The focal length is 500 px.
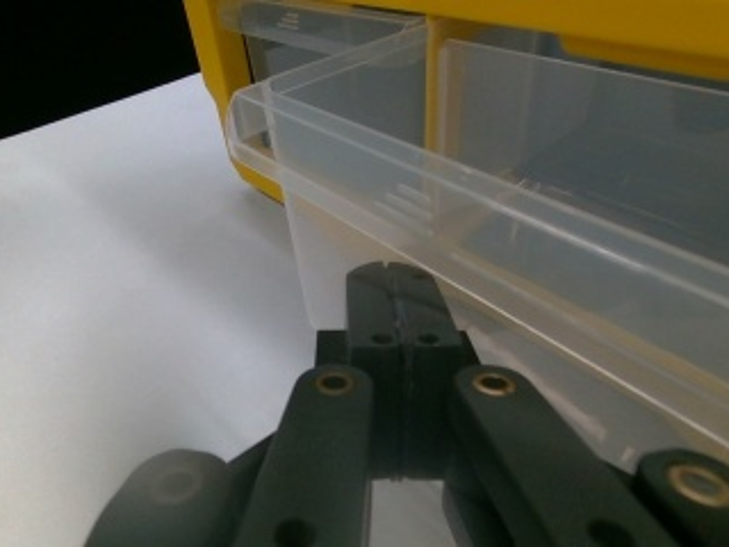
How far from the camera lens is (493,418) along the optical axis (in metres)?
0.063

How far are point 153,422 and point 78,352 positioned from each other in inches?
2.13

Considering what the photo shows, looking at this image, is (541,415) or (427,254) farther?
(427,254)

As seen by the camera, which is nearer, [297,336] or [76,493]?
[76,493]

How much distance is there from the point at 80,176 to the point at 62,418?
197mm

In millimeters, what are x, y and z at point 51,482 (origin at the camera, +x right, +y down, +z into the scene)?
(-101, 67, 154)

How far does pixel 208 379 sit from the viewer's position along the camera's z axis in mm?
183

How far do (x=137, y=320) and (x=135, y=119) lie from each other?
23.6 centimetres

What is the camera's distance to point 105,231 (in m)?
0.262

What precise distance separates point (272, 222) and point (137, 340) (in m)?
0.093

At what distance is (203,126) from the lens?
1.187ft

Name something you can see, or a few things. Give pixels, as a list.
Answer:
- clear drawer (545, 217)

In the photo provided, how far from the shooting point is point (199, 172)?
309mm

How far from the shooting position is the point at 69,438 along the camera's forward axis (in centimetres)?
16.6

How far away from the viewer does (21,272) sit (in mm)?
239

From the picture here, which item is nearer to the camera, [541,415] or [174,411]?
[541,415]

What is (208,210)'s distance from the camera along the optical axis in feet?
0.894

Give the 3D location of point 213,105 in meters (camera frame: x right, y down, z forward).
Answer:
(-0.122, -0.135, 0.392)
